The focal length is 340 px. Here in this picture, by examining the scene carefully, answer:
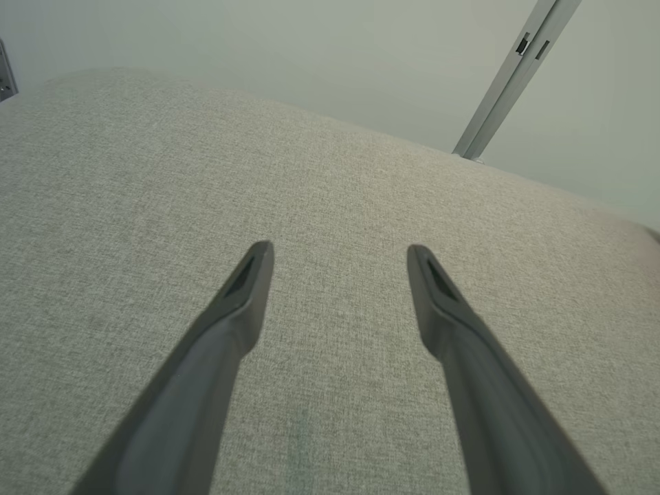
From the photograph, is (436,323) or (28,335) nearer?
(436,323)

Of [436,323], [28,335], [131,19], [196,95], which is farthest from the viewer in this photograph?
[131,19]

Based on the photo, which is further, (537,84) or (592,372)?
(537,84)

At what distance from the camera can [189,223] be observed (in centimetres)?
21.9

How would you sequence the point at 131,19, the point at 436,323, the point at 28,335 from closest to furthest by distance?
the point at 436,323, the point at 28,335, the point at 131,19

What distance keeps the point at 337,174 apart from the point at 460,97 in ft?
1.664

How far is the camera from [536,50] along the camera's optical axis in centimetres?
60.9

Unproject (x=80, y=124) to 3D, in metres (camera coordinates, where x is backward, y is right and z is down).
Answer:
(-0.261, -0.200, -0.099)

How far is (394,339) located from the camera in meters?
0.202

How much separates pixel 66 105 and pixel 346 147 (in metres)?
0.253

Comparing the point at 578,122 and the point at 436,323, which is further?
the point at 578,122

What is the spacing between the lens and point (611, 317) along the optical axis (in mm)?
269

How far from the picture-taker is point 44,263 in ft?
0.577

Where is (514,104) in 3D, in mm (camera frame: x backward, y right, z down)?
(-680, 383, -295)

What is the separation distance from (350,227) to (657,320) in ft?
0.933

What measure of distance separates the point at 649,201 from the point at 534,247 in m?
0.815

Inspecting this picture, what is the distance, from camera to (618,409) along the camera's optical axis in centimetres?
21.1

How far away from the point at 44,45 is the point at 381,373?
794 mm

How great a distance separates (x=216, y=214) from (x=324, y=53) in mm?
512

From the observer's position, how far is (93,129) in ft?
0.854

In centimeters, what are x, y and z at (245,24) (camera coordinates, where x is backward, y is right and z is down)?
(-57.2, -14.8, -39.1)

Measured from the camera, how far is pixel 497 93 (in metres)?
0.662

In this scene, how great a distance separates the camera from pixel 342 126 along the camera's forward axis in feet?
1.285
